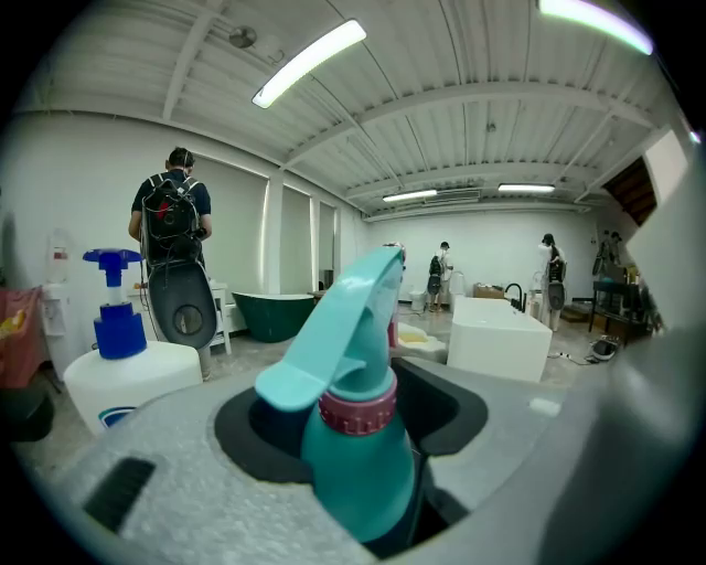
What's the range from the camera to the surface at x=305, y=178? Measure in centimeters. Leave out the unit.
304
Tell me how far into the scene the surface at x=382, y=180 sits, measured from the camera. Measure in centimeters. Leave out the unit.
327
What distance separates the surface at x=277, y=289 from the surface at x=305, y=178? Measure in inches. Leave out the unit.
91
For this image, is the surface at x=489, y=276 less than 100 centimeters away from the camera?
no
